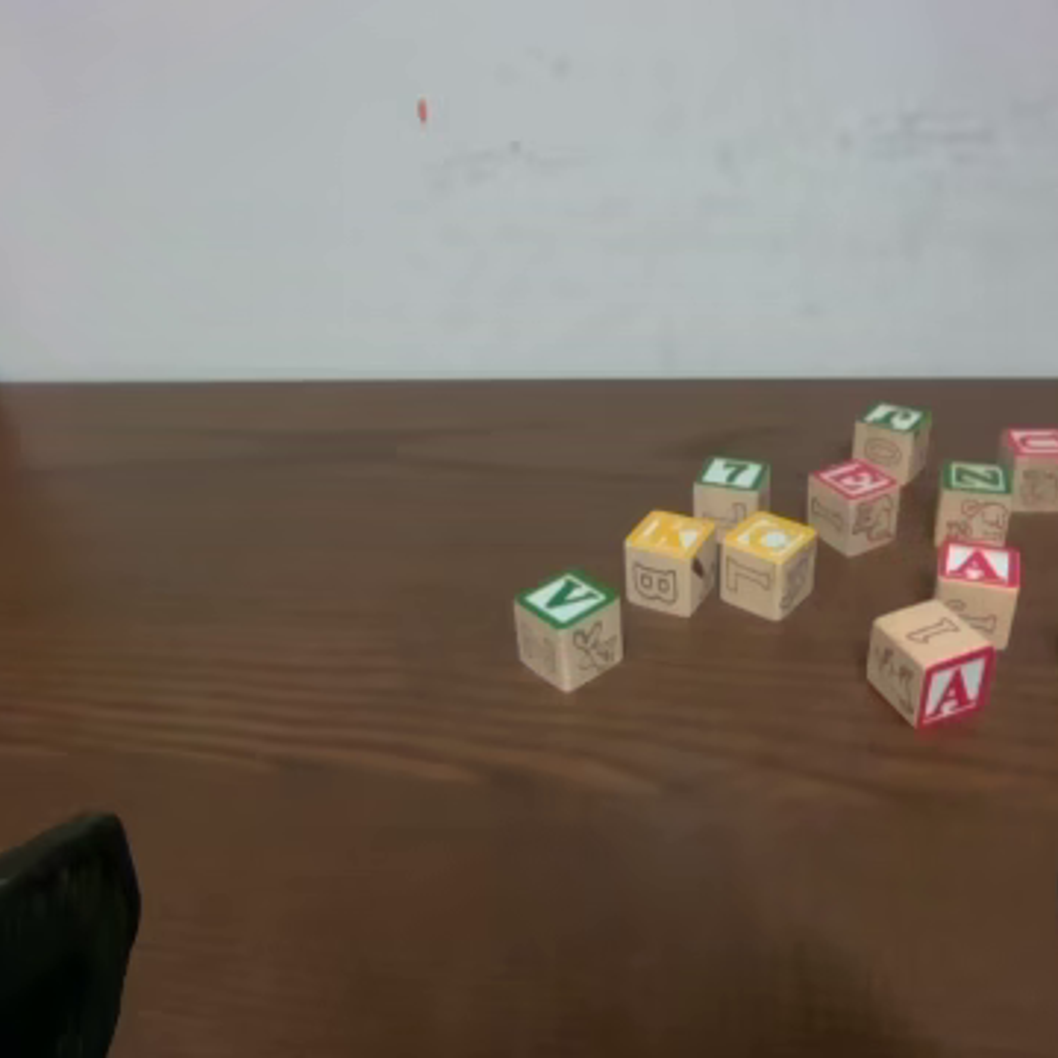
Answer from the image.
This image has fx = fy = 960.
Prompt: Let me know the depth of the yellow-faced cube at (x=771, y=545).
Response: 15.2 in.

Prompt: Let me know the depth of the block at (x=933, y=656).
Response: 12.7 in.

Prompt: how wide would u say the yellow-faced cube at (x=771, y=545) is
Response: 1.6 in.

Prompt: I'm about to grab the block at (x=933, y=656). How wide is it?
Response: 1.8 in.

